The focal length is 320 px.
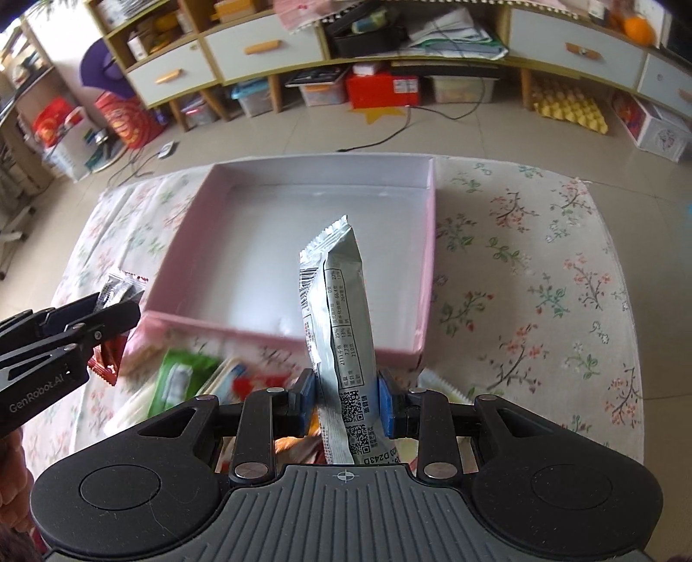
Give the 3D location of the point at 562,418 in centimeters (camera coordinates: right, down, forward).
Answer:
(17.3, 9.6, 20.5)

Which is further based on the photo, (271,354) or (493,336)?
(271,354)

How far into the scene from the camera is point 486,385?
232 millimetres

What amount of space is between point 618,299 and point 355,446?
0.291 m

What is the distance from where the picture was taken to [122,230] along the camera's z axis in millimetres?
401

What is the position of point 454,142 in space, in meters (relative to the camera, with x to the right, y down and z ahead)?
(0.305, -0.443, 0.807)

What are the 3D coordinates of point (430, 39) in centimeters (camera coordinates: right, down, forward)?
(23.7, -73.3, 67.5)

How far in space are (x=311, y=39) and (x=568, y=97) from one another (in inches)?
35.77

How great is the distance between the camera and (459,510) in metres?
0.045

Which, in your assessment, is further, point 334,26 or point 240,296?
point 334,26

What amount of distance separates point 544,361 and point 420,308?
0.117 metres

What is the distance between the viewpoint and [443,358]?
249mm

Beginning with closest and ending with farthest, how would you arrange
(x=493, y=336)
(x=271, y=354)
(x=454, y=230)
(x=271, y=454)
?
1. (x=271, y=454)
2. (x=493, y=336)
3. (x=271, y=354)
4. (x=454, y=230)

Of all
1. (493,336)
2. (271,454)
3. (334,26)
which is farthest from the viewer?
(334,26)

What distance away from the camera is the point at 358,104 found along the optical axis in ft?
3.059

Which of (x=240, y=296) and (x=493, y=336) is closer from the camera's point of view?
(x=493, y=336)

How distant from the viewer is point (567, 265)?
0.261 m

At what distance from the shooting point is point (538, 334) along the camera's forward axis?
0.240 m

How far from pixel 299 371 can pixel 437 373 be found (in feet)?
0.372

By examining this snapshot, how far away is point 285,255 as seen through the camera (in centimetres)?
31.9

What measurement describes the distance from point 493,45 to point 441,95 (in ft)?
0.874

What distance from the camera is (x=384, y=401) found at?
109mm

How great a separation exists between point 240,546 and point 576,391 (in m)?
0.273
